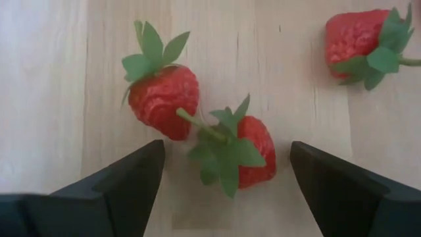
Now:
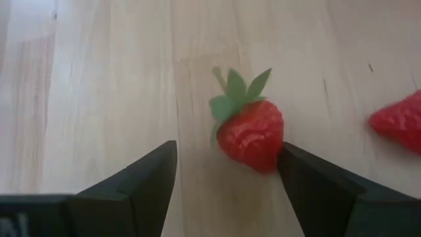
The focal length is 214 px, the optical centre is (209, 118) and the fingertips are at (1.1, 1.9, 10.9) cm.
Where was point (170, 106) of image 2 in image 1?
[80, 42]
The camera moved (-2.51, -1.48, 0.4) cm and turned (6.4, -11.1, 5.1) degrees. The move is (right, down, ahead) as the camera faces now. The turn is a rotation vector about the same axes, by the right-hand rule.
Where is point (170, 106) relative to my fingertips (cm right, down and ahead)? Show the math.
In image 1: (80, 42)
Lens distortion: small
Corrected for the turn = (80, 42) rotated by (-6.4, 11.1, -5.1) degrees = (129, 82)
Disparity in x = 129 − 170 = -41 px
Pixels from centre = 129 − 209 = -80 px
Depth = (focal length × move right − pixels from centre × move ahead) / disparity = (214 × (-2.51) − (-80) × 0.4) / (-41) = (-537.14 − (-32)) / (-41) = -505.14 / (-41) = 12.3 cm
Right of the camera = (x − centre x) × depth / focal length = (170 − 209) × 12.3 / 214 = -2.2 cm
Down from the camera = (y − centre y) × depth / focal length = (106 − 118) × 12.3 / 214 = -0.7 cm
Offset = (right, down, depth) − fingertips = (-2.2, -0.7, 12.3) − (1.1, 1.9, 10.9) = (-3.3, -2.6, 1.4) cm
Between the fingers? no
